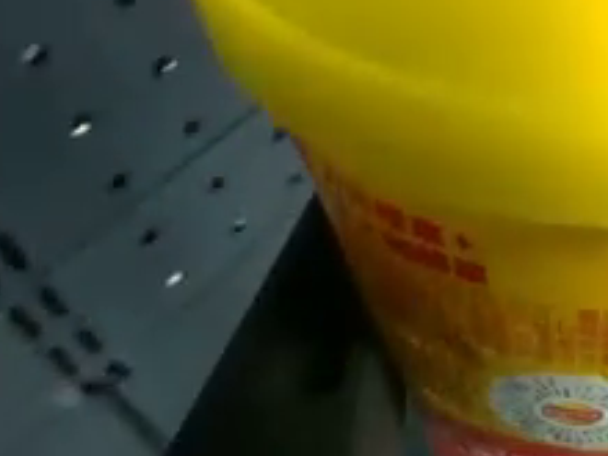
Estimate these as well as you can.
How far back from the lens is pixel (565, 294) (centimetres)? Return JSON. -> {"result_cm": 6.1}
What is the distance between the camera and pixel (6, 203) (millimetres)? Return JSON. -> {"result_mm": 258}
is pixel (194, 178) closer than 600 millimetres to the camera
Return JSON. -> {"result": true}
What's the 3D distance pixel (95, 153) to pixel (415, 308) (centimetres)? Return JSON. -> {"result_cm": 20.4}
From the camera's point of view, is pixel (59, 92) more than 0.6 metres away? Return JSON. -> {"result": false}
